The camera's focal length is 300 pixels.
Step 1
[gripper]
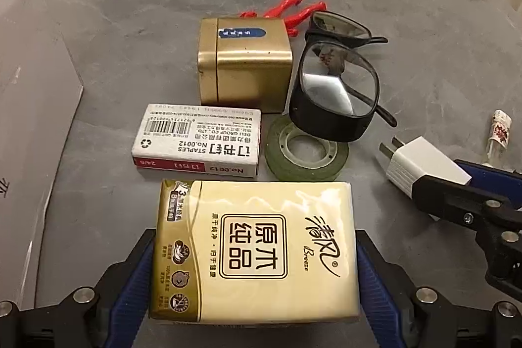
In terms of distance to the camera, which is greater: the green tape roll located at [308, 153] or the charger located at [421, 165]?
green tape roll

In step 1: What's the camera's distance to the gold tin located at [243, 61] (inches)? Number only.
6.0

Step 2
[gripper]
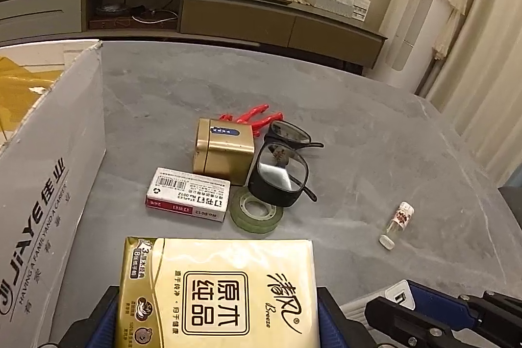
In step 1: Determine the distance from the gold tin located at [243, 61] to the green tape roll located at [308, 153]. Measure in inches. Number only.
2.4

